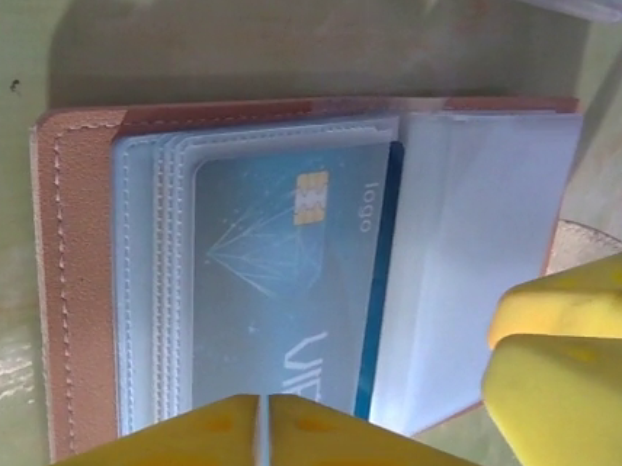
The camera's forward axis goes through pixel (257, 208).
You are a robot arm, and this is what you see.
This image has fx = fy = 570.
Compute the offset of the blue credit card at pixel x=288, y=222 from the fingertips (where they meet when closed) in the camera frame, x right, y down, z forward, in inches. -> (0.2, -1.1, 0.8)
